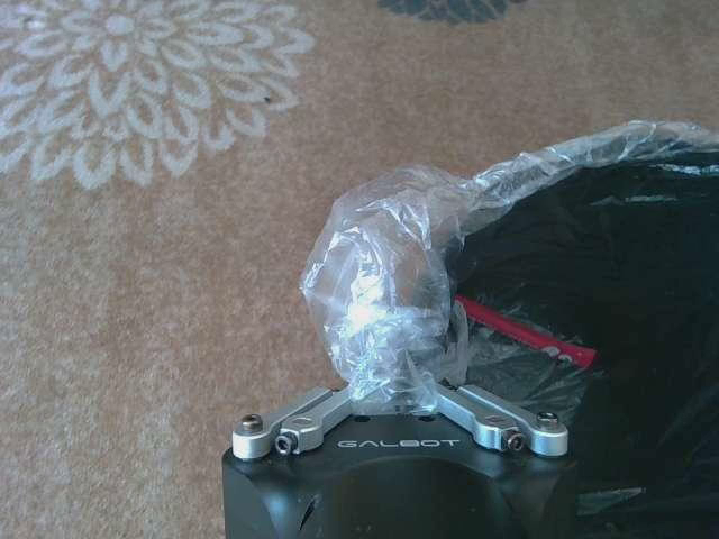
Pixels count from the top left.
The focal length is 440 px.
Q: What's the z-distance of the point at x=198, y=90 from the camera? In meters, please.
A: 0.513 meters.
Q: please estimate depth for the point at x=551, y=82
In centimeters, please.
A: 61.6 centimeters.
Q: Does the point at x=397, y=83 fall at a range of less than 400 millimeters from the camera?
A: No.
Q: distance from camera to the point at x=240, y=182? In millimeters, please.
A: 482 millimeters.
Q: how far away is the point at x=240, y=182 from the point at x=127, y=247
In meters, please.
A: 0.133 meters.
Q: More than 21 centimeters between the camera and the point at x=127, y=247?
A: Yes.
